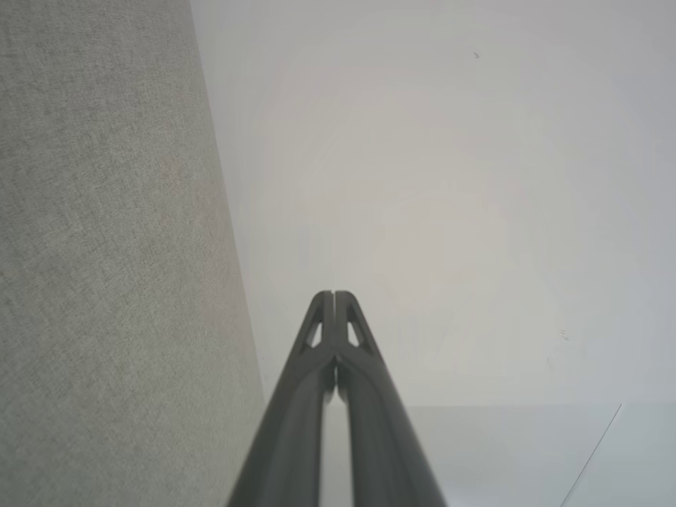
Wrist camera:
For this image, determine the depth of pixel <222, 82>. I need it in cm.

50.6 centimeters

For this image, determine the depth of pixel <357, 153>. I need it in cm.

53.1 centimeters

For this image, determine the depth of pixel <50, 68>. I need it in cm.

15.4 centimeters

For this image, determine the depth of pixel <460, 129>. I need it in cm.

49.7 centimeters

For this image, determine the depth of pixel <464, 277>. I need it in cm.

62.0 centimeters

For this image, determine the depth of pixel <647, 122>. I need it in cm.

44.9 centimeters

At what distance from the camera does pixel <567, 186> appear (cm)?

51.0 centimeters

